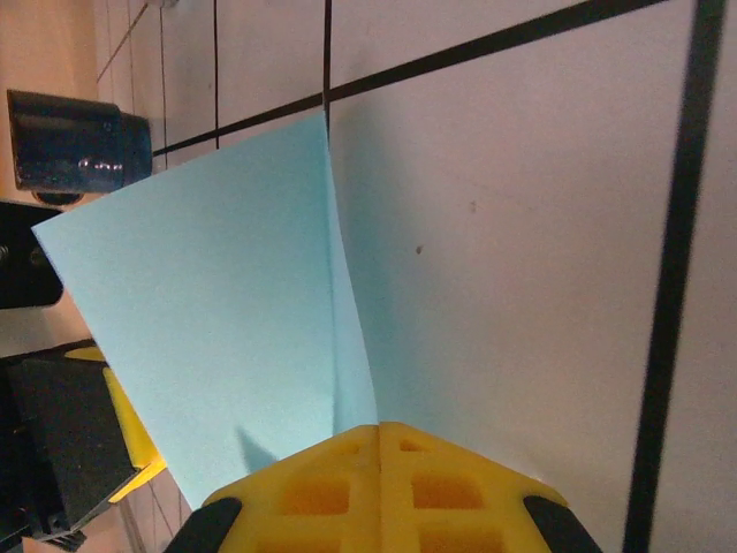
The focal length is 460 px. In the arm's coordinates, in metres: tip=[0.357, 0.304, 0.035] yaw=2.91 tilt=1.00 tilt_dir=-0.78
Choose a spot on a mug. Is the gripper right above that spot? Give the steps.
Mug: pixel (78, 144)
Where the gripper would land: (455, 425)
Gap right in the picture ≈ -0.277 m
Gap up in the picture ≈ 0.127 m
Picture right, in the arm's axes = (cos(yaw), sin(yaw)) = (cos(2.91), sin(2.91)) = (-0.973, 0.230)
Picture up, in the arm's axes = (-sin(yaw), cos(yaw)) = (-0.230, -0.973)
Move = gap right × picture right + gap up × picture up = -0.277 × (-0.973, 0.230) + 0.127 × (-0.230, -0.973) = (0.240, -0.187) m
Goal = tip + move = (0.357, 0.304) + (0.240, -0.187) = (0.597, 0.117) m
Distance to move = √(0.240² + (-0.187)²) = 0.304 m
Lined up (within 0.02 m)? 0.304 ≥ 0.02, so no
